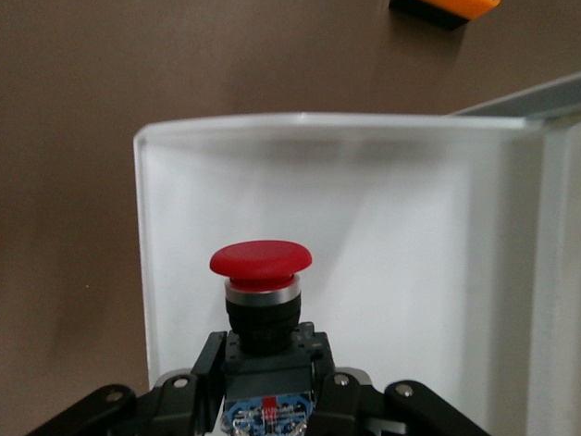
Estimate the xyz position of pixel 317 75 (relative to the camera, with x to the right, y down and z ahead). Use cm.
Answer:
(2.7, -14.0, 35.3)

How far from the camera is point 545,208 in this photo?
17.3cm

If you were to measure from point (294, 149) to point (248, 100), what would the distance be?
6.18 inches

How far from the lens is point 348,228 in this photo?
22.4 centimetres

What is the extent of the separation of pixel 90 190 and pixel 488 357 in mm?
355

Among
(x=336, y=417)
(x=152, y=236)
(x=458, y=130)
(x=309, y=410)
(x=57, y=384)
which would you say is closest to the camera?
(x=336, y=417)

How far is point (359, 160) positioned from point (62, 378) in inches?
13.75

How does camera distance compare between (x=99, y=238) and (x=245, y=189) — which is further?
(x=99, y=238)

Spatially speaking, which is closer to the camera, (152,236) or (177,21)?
(152,236)

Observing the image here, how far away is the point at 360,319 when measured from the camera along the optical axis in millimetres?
236

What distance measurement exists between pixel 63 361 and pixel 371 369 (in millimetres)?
294

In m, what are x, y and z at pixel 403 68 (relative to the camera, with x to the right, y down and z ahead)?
(0.117, -0.155, 0.368)

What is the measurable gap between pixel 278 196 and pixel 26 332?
0.965 ft

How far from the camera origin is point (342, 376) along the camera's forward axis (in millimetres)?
117

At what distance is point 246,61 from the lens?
33.7 cm

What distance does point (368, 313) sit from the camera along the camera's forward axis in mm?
237

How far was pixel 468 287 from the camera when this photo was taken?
0.245 metres

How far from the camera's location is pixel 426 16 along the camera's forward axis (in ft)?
1.165

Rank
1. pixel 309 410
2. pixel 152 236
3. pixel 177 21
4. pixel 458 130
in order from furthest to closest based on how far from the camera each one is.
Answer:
pixel 177 21 > pixel 152 236 > pixel 458 130 > pixel 309 410

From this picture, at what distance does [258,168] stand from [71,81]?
0.220m

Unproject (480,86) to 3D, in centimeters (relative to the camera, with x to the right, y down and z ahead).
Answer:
(20.8, -14.4, 38.8)

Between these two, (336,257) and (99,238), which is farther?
(99,238)

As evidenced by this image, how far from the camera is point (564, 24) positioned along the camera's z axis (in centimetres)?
39.8
